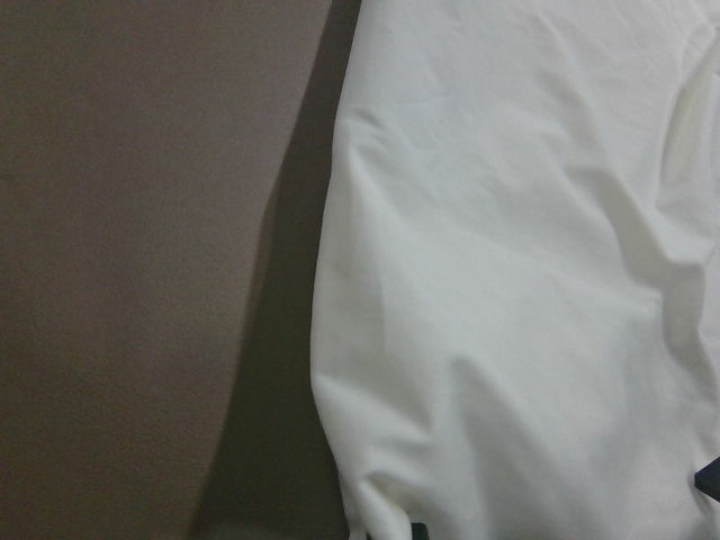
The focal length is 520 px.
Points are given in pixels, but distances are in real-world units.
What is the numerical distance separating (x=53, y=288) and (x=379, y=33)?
5.70 inches

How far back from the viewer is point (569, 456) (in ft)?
0.659

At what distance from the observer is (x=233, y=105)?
0.181m

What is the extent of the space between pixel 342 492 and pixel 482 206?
124 mm

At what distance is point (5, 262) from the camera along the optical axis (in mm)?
141

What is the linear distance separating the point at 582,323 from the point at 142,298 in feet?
0.605

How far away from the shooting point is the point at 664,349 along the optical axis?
270 millimetres

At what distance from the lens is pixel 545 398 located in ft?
0.679

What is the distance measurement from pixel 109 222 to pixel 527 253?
0.164 metres

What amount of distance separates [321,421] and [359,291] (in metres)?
0.042

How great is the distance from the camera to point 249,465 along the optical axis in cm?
16.3

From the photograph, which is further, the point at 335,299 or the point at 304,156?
the point at 304,156

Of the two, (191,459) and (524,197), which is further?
(524,197)

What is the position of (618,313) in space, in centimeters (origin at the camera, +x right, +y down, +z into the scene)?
(12.4, 1.9, 25.2)

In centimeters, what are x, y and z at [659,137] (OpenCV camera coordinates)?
(17.2, -7.8, 30.0)

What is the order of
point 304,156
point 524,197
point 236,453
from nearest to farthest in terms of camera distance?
point 236,453
point 304,156
point 524,197

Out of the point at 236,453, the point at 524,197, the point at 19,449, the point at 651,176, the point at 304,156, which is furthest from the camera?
the point at 651,176

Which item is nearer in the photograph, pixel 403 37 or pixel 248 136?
pixel 248 136

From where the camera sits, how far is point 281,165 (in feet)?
0.610

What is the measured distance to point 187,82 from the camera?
174mm

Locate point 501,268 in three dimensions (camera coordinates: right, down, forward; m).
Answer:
(0.058, -0.002, 0.216)

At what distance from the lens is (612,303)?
252 mm

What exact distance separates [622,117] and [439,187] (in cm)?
14.8
